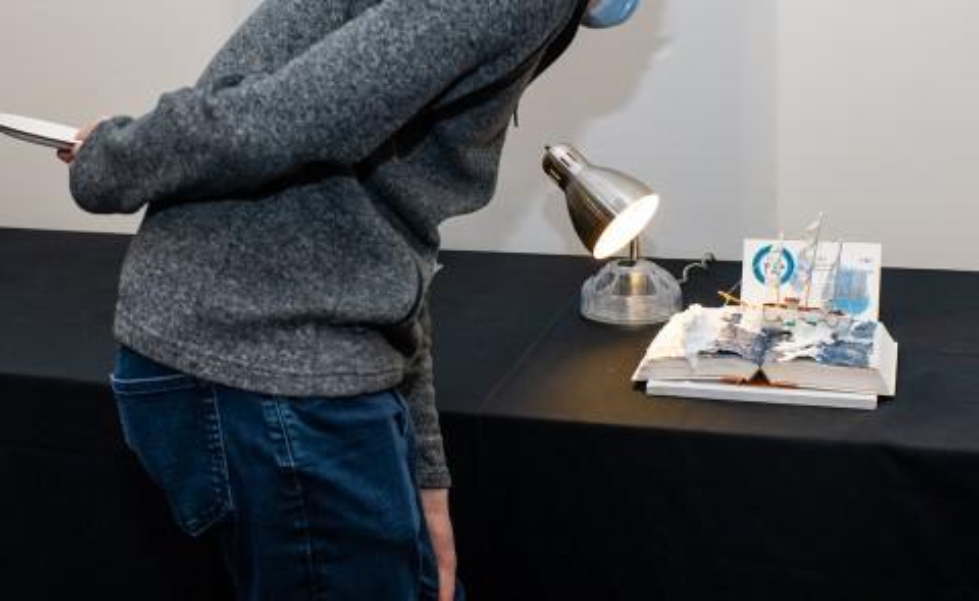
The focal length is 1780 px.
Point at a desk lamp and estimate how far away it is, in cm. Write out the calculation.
Location: (610, 233)
Edge pixels: (570, 145), (647, 322)
Size in the image = √((647 − 570)² + (322 − 145)²) = 193 px
Actual size ≈ 29.5 cm
Distance from the camera = focal length × actual size / size in the image = 1780 × 29.5 / 193 = 272.1 cm
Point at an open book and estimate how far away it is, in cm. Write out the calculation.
Location: (769, 359)
Edge pixels: (647, 353), (896, 365)
Size in the image = √((896 − 647)² + (365 − 353)²) = 249 px
Actual size ≈ 34.1 cm
Distance from the camera = focal length × actual size / size in the image = 1780 × 34.1 / 249 = 243.8 cm
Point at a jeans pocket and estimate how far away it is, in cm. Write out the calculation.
Location: (178, 443)
Edge pixels: (147, 377), (213, 522)
Size in the image = √((213 − 147)² + (522 − 377)²) = 159 px
Actual size ≈ 17.1 cm
Distance from the camera = focal length × actual size / size in the image = 1780 × 17.1 / 159 = 191.4 cm
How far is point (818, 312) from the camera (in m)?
2.562
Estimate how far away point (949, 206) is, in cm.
294.1
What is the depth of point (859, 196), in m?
2.992
